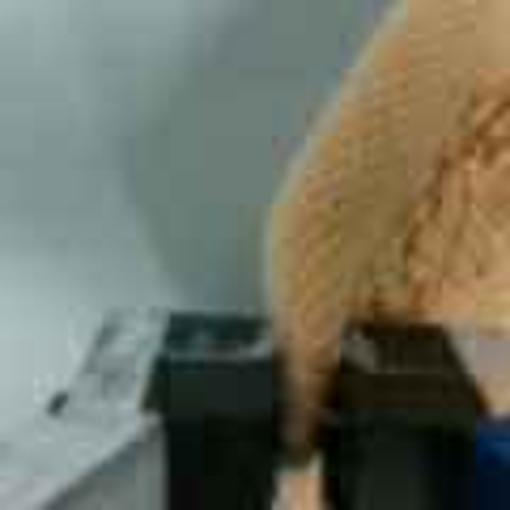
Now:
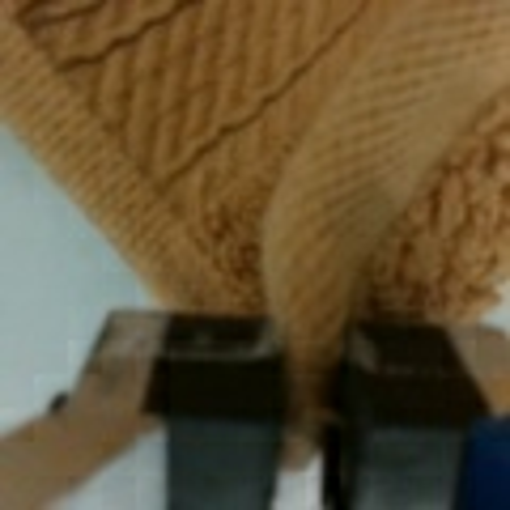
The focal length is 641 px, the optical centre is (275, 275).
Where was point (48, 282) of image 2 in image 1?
out of view
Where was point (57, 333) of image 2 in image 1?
out of view
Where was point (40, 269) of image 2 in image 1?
out of view
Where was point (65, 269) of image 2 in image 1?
out of view
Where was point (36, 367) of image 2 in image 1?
out of view
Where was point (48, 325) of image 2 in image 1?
out of view
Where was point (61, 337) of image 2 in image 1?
out of view
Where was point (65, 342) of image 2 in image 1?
out of view
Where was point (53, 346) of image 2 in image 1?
out of view
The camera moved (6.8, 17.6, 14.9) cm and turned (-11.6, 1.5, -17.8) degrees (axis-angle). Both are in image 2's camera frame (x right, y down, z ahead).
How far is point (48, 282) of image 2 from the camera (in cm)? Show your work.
Match in image 1: out of view, so can't triangulate
Estimated depth ≈ 14.5 cm
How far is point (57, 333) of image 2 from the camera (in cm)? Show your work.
Match in image 1: out of view, so can't triangulate
Estimated depth ≈ 15.4 cm
